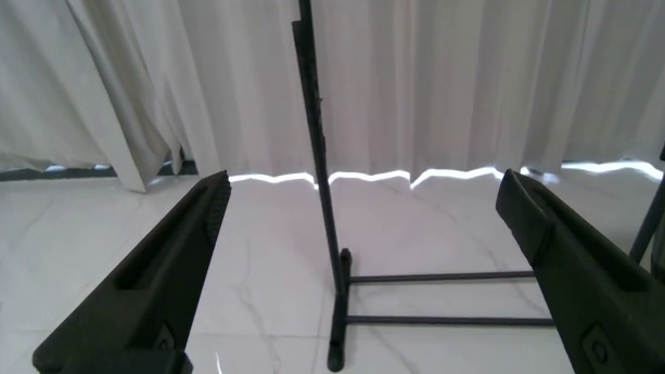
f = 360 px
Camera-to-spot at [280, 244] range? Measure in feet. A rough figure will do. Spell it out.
four feet

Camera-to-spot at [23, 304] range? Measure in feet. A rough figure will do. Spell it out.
four feet

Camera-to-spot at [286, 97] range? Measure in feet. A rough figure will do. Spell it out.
five feet

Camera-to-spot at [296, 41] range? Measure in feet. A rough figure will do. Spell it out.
two feet

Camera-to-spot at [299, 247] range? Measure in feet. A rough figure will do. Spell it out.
four feet

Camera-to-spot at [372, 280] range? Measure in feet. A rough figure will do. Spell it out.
three feet

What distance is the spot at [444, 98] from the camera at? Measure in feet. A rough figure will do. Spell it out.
five feet

